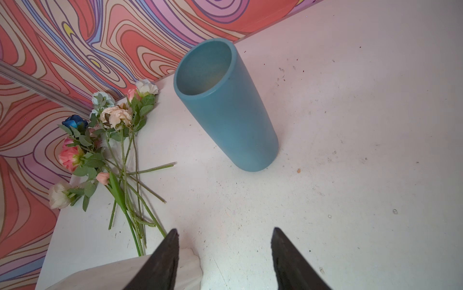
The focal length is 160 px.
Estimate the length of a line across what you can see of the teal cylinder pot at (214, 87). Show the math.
Physical size ≈ 7.6 cm
Edge pixels: (199, 123), (257, 92)
Apparent size = √((257 − 199)² + (123 − 92)²) = 66 px
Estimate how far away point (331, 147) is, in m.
0.284
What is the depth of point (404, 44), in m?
0.291
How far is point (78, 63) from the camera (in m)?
0.578
